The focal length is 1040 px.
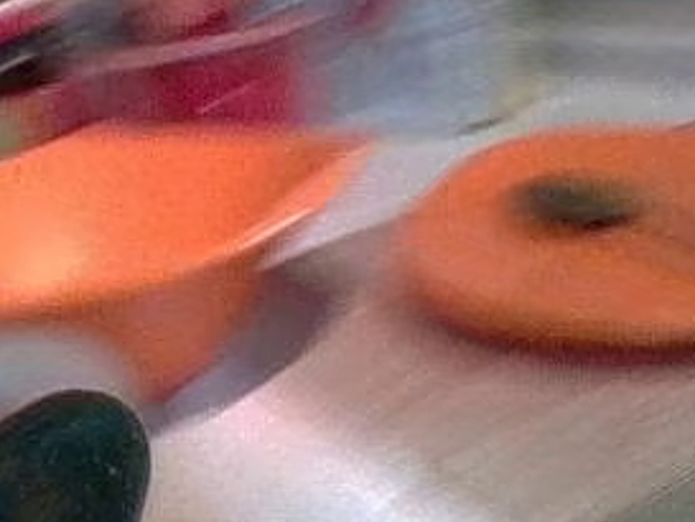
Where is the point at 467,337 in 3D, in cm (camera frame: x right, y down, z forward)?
(3.9, 2.4, 32.5)

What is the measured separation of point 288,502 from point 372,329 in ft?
0.331

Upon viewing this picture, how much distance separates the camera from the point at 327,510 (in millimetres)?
247

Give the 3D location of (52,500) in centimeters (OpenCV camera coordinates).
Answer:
(-2.3, 1.9, 8.0)

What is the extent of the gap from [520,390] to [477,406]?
1.4cm

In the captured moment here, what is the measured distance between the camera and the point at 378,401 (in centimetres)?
29.5

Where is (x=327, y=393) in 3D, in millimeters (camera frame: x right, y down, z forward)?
(-5, 40, 306)

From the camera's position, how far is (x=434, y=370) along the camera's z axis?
308 millimetres

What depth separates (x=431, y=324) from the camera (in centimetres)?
33.9

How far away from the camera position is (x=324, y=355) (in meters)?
0.332

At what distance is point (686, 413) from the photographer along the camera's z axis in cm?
26.3

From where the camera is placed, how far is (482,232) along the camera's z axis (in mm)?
386

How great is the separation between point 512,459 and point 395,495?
31mm

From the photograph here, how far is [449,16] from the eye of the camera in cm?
57.6

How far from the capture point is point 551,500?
0.239 metres
